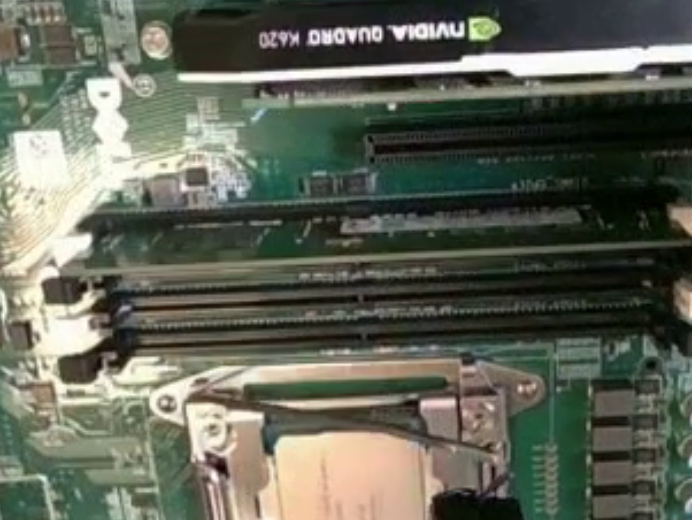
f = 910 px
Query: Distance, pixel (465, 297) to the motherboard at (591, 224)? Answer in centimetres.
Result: About 3.9 centimetres
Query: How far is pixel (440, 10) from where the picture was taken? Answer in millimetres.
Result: About 136 millimetres
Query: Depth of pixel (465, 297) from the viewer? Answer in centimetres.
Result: About 22.2 centimetres
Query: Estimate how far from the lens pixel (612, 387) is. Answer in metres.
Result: About 0.226 metres
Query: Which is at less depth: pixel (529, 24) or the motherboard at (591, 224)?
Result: Pixel (529, 24)
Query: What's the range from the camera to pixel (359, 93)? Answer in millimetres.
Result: About 141 millimetres
